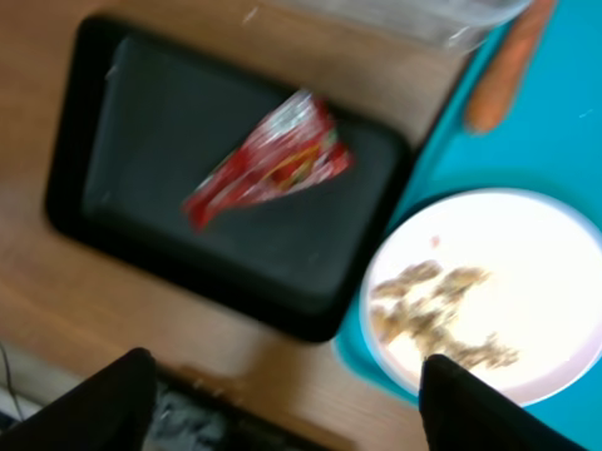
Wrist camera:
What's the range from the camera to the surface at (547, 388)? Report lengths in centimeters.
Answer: The surface at (547, 388) sits about 33.3 centimeters away.
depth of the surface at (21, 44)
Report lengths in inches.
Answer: The surface at (21, 44) sits about 13.6 inches away.
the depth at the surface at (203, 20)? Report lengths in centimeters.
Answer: Estimated at 31.9 centimeters.
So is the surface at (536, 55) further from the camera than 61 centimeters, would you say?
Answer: no
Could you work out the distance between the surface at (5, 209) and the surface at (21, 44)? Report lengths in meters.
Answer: I get 0.157 meters.
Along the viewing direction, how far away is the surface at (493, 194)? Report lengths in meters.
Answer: It's about 0.301 meters away.
